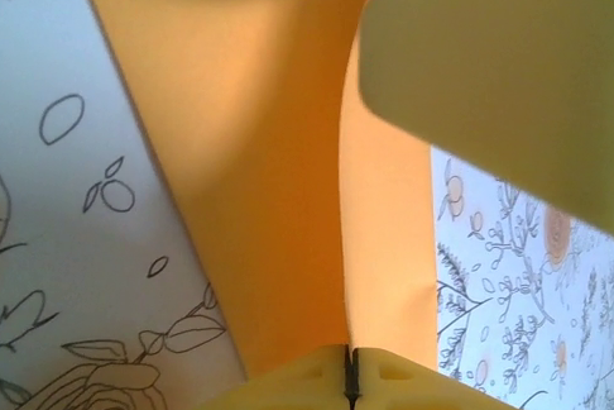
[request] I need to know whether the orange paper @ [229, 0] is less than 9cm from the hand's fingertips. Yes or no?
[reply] yes
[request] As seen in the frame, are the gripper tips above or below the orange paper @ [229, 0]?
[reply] below
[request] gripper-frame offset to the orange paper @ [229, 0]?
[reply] left: 2.2cm; up: 6.4cm; forward: 2.5cm
